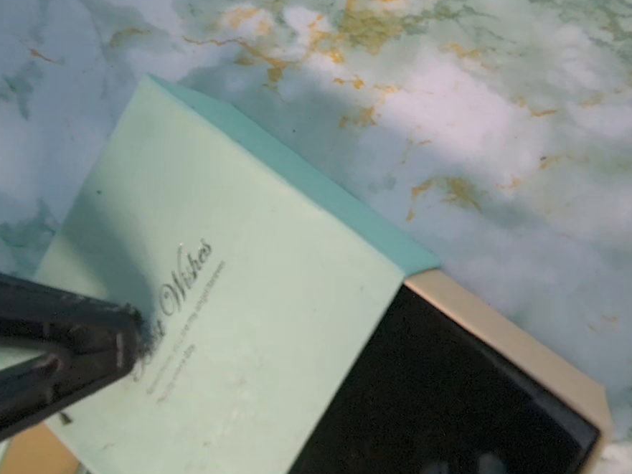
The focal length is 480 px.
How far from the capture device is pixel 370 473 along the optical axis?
4.60 inches

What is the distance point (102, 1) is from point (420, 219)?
14.2 cm

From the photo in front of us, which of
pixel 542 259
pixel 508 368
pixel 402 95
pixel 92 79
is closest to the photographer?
pixel 508 368

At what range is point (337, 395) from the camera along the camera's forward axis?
119 mm

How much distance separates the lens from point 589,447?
0.307 feet

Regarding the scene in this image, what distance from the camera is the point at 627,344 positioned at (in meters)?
0.117

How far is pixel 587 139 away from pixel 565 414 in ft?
0.236

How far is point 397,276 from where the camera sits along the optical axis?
0.365 ft

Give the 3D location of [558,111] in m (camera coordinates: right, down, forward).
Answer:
(0.070, -0.034, 0.127)

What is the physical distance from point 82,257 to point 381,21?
108 millimetres

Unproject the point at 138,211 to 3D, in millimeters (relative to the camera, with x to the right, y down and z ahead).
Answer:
(-45, -7, 146)

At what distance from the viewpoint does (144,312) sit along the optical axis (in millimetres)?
144

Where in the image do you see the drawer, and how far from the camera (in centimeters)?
(399, 428), 11.3 centimeters

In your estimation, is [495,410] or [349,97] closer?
[495,410]

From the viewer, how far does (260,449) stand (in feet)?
0.417

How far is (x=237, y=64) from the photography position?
175 millimetres

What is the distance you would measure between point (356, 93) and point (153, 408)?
10.1cm

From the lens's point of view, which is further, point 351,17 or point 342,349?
point 351,17
